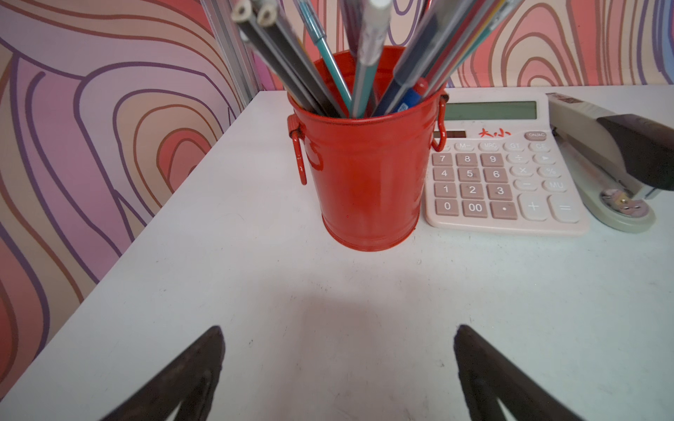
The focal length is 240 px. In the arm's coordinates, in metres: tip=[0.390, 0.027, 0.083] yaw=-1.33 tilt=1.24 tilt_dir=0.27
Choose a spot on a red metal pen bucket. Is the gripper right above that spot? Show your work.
Red metal pen bucket: at (367, 174)
Where the gripper would land: (348, 378)
Offset right in the image ≈ 0.019 m
Offset up in the image ≈ 0.079 m
Image right, in the arm's axes = (cos(yaw), sin(yaw)) = (cos(-1.33), sin(-1.33)) = (0.238, -0.971)
Image up, in the arm's axes = (-sin(yaw), cos(yaw)) = (0.971, 0.238)
Move = offset right * image right + offset up * image up = 0.019 * (0.238, -0.971) + 0.079 * (0.971, 0.238) = (0.081, 0.000) m
Goal = tip + move = (0.390, 0.027) + (0.081, 0.000) = (0.471, 0.027) m
Length of the move = sqrt(0.081^2 + 0.000^2) = 0.081 m
Lined up (within 0.02 m)? 0.081 >= 0.02, so no
